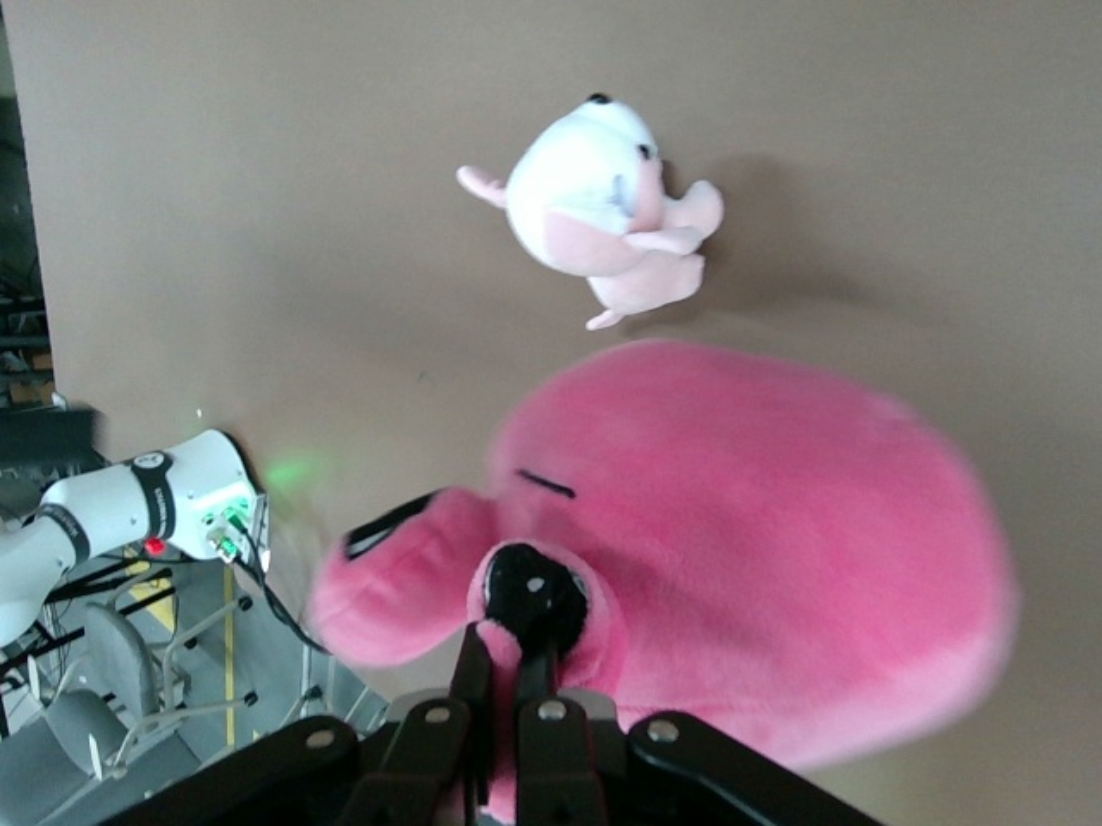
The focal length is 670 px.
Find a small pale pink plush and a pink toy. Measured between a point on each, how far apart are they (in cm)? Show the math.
Small pale pink plush: at (591, 214), depth ≈ 40.8 cm
Pink toy: at (786, 551), depth ≈ 19.1 cm
Offset across the image ≈ 16.8 cm
Depth offset = 40.8 - 19.1 = 21.7 cm
Total distance = sqrt(offset across the image^2 + depth offset^2) = sqrt(16.8^2 + 21.7^2) = 27.4 cm
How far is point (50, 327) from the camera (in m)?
1.381
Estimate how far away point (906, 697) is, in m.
0.186
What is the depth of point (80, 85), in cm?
106.0
